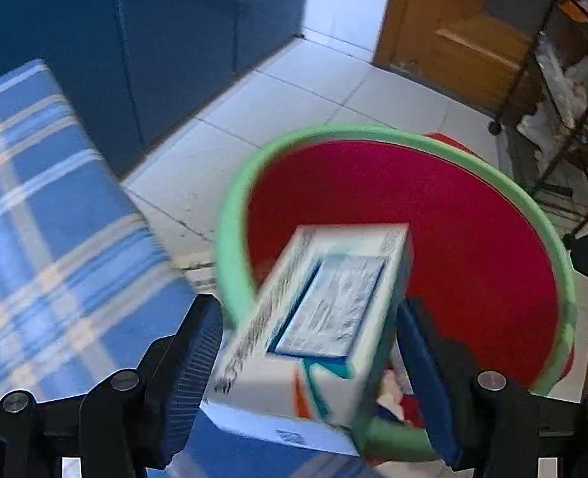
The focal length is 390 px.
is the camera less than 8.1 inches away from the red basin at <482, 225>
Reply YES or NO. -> NO
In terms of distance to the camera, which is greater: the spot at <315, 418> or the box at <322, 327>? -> the box at <322, 327>
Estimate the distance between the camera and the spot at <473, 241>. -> approximately 12.9 inches
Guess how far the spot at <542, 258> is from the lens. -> approximately 10.2 inches
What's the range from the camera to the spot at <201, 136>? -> approximately 39.9 inches
